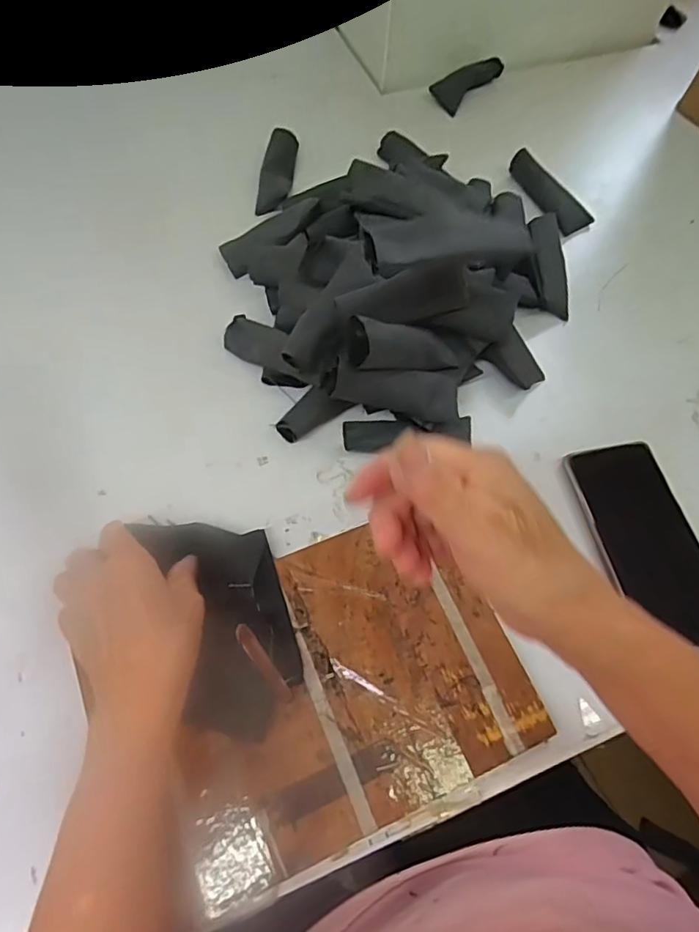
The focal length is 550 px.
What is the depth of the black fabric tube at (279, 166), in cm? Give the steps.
Opposite edges: (281, 127), (269, 212)
True size ~ 8.9 cm
Apparent size = sqrt((281 - 269)**2 + (212 - 127)**2) = 86 px
Depth = focal length * true size / apparent size = 550 * 8.9 / 86 = 56.9 cm
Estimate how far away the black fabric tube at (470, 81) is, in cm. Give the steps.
Opposite edges: (440, 107), (498, 57)
True size ~ 9.1 cm
Apparent size = sqrt((498 - 440)**2 + (107 - 57)**2) = 77 px
Depth = focal length * true size / apparent size = 550 * 9.1 / 77 = 65.0 cm
